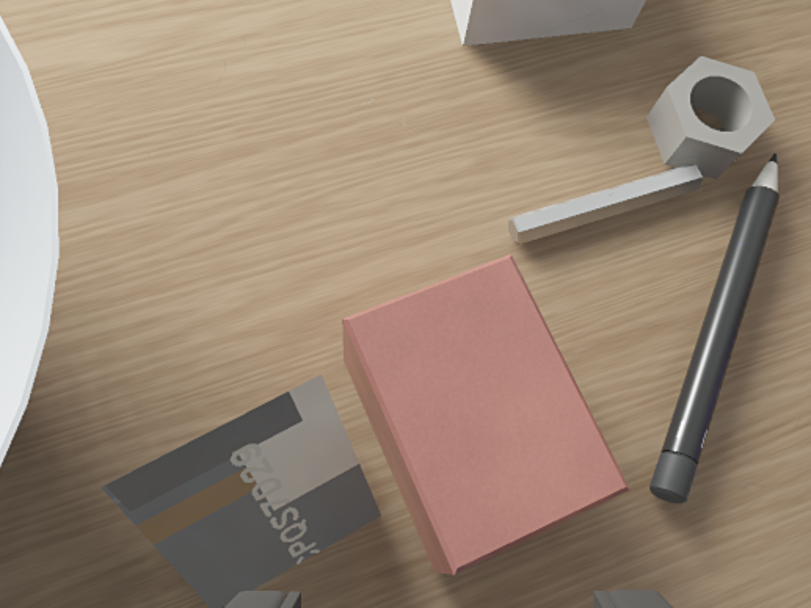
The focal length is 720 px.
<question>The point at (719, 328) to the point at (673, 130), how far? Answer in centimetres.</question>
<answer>about 7 centimeters</answer>
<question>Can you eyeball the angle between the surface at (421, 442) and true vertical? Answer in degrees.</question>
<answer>about 90°</answer>
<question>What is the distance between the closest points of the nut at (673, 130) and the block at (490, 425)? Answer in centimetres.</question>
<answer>about 8 centimeters</answer>
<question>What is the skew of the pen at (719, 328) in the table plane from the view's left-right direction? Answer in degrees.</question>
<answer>about 66°</answer>
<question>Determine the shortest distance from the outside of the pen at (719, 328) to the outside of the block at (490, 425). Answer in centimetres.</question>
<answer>about 2 centimeters</answer>
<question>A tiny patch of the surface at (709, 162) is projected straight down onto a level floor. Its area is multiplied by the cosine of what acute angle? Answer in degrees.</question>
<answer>about 90°</answer>
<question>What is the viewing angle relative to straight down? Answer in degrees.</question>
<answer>about 20°</answer>
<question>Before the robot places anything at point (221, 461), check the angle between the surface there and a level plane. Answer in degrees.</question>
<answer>about 58°</answer>
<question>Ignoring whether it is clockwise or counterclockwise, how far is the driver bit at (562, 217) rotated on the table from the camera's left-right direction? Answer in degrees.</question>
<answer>about 20°</answer>
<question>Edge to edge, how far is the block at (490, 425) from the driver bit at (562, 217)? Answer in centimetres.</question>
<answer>about 2 centimeters</answer>
